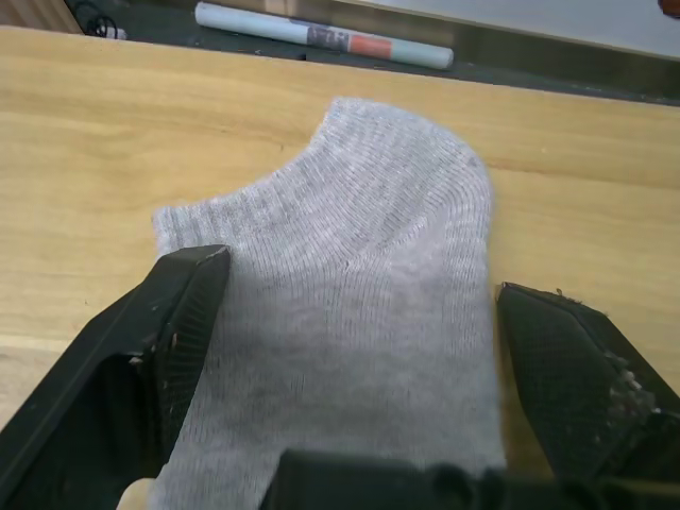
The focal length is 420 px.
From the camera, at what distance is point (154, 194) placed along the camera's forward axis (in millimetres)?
118

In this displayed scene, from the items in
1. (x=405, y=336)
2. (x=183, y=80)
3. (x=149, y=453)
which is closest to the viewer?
(x=149, y=453)

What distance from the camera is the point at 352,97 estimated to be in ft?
0.434

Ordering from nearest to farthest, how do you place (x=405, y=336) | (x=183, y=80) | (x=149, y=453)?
(x=149, y=453) < (x=405, y=336) < (x=183, y=80)

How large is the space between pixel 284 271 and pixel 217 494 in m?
0.048

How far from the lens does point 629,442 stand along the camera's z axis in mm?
61

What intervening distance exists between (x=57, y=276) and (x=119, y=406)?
0.209 feet

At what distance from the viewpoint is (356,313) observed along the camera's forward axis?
0.319ft

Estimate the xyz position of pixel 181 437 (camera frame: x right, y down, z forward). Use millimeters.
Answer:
(-33, 38, 87)

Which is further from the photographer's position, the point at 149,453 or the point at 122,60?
the point at 122,60

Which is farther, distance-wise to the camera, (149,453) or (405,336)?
(405,336)

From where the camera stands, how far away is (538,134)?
0.131 meters

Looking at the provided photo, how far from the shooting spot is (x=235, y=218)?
4.17 inches

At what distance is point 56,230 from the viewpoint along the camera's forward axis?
4.44 inches

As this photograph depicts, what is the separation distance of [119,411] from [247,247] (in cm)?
5.0

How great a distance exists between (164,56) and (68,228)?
0.064 m

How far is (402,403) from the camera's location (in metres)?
0.089

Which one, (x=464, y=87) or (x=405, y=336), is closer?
(x=405, y=336)

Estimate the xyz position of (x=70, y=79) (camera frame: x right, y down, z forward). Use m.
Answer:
(-0.086, -0.056, 0.133)

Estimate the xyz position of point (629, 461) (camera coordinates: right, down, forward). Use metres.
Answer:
(0.043, 0.030, 0.062)

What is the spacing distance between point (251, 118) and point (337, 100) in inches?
1.10

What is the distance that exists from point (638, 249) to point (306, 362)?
9.7 centimetres

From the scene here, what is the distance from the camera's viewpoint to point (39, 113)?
0.420 feet
